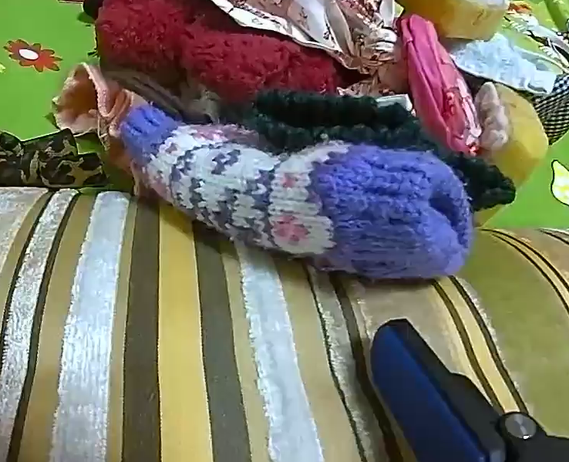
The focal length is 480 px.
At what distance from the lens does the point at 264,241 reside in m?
0.134

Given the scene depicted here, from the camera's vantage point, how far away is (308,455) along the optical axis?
9.5 cm

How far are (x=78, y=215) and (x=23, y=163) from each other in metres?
0.056

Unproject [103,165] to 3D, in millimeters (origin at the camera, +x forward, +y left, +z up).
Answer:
(191, 77, 28)

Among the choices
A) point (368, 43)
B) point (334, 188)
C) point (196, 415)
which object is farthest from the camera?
point (368, 43)

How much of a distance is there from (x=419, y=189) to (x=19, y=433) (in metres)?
0.115

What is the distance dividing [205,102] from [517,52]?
0.610ft

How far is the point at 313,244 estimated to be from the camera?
12.9 cm

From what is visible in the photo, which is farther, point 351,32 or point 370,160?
point 351,32

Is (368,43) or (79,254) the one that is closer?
(79,254)

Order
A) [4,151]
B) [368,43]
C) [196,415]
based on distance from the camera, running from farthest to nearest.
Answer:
[368,43] > [4,151] > [196,415]

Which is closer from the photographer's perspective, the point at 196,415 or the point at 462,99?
the point at 196,415

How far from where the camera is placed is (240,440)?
9.4 cm

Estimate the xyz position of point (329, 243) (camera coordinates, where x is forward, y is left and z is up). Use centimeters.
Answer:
(12.8, -1.2, -0.3)

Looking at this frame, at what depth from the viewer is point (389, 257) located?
0.425 feet

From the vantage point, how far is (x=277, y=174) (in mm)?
129

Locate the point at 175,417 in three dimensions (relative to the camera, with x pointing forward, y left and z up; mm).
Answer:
(95, 21, -40)

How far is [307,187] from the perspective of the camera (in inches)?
4.93

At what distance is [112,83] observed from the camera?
18.9cm

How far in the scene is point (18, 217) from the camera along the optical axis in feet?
0.434

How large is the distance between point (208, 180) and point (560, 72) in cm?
22.0

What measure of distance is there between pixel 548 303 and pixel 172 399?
0.408ft

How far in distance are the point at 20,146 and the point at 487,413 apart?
0.615ft
